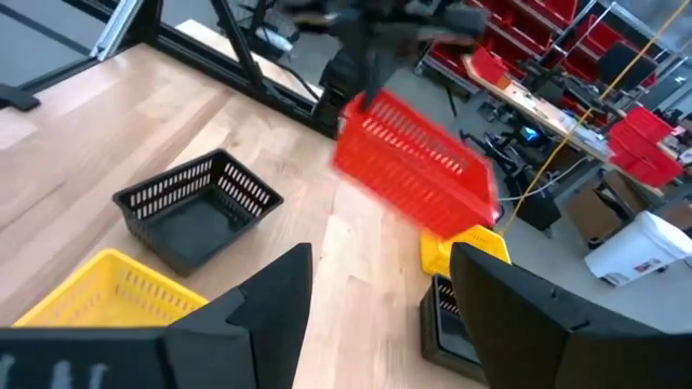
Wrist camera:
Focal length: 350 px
Of the two, the spot at 355,275 and the spot at 622,265, the farther is the spot at 622,265.
The camera's distance to the spot at 531,139 comes out to 3.62 m.
The depth at the spot at 461,91 is 4.43 m.
